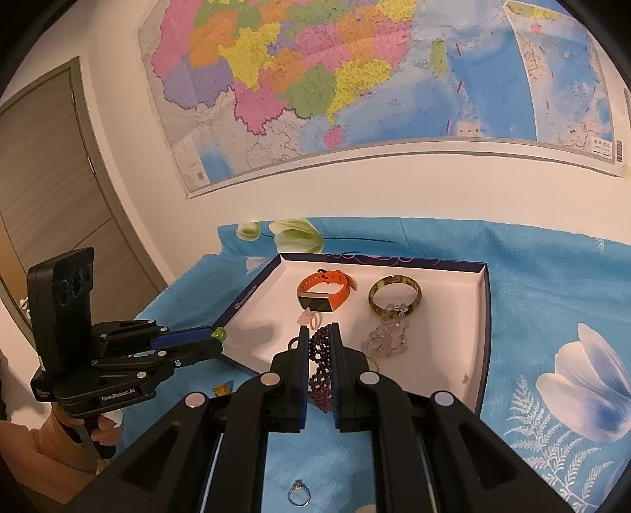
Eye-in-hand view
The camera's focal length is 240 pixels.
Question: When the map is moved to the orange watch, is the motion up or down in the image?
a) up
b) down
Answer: b

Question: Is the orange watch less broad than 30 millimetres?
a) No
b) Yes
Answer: a

